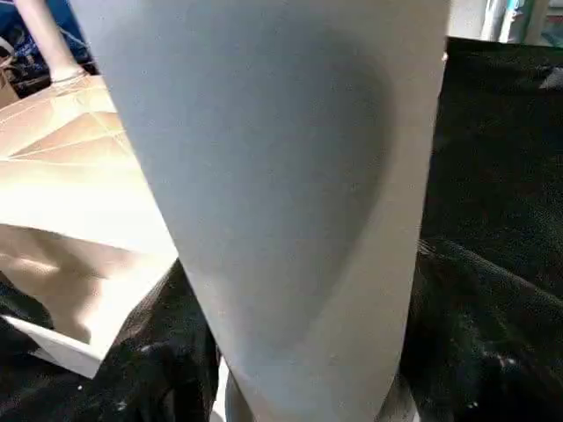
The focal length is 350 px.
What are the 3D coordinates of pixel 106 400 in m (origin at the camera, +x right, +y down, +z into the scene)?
(-0.028, 0.029, 0.054)

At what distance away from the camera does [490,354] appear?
0.057 meters

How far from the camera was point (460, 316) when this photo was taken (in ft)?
0.207

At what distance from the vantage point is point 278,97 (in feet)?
0.129

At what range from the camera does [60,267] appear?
0.228 m

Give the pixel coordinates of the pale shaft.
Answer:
(290,201)

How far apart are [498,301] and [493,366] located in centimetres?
1.3

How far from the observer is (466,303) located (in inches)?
2.53

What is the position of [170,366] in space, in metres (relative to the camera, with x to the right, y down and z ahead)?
(-0.020, 0.027, 0.062)

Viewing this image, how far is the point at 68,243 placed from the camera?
0.216 m

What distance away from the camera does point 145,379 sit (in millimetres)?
58

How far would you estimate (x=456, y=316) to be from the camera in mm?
64
